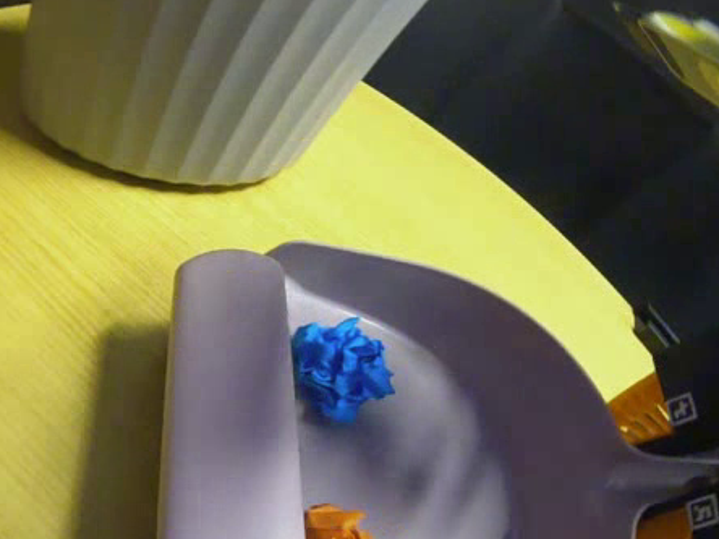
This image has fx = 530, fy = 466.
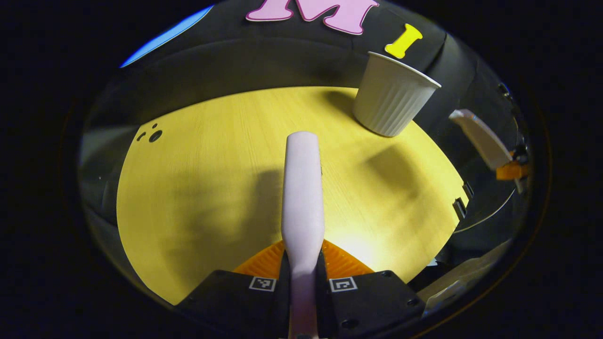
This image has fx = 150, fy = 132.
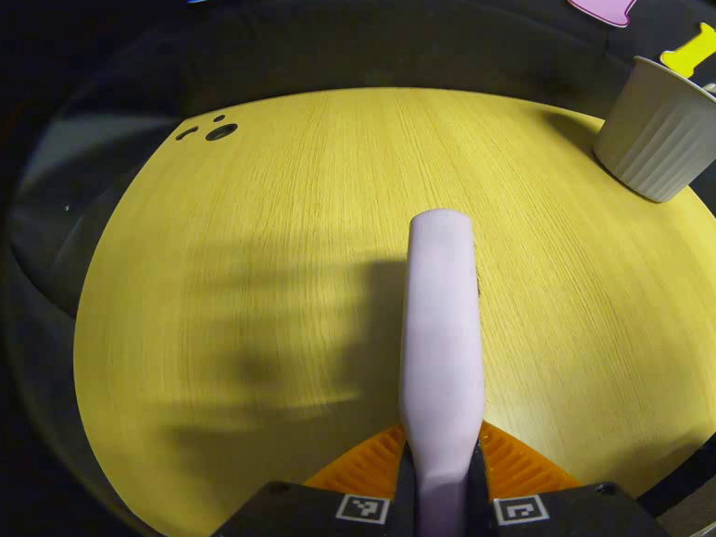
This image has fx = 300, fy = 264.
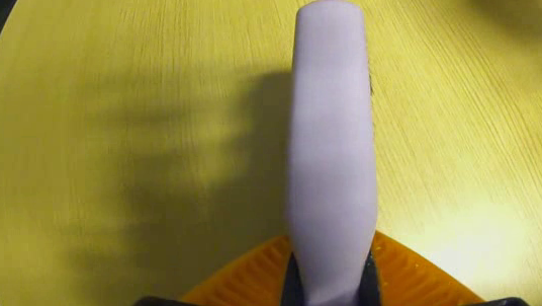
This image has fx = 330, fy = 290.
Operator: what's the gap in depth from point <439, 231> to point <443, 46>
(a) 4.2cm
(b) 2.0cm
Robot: a
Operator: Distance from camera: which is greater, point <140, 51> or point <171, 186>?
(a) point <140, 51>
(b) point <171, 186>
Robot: a
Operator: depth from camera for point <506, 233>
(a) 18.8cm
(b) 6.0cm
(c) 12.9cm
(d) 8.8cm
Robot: a
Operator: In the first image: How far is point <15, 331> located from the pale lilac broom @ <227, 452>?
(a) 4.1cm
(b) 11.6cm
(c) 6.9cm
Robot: b
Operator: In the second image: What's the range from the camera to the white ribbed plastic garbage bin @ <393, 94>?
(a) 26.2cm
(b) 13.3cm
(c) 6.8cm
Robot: a
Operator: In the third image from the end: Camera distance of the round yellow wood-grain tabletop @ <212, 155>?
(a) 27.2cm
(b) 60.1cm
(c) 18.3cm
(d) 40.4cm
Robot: a
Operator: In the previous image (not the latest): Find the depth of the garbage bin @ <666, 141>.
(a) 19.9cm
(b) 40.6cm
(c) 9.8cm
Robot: a
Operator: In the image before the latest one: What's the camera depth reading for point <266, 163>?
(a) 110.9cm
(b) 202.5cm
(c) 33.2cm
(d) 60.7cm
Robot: c
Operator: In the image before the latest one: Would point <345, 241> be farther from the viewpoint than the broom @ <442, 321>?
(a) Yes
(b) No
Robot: a
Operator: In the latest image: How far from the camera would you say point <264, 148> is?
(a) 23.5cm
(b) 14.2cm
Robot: a
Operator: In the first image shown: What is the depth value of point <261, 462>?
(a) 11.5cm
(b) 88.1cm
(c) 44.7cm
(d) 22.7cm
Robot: a
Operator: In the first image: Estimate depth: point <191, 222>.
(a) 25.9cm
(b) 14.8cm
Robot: a
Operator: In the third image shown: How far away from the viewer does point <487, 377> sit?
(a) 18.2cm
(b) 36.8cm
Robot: a
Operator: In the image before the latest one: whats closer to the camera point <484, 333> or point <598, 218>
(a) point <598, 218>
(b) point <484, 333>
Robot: b
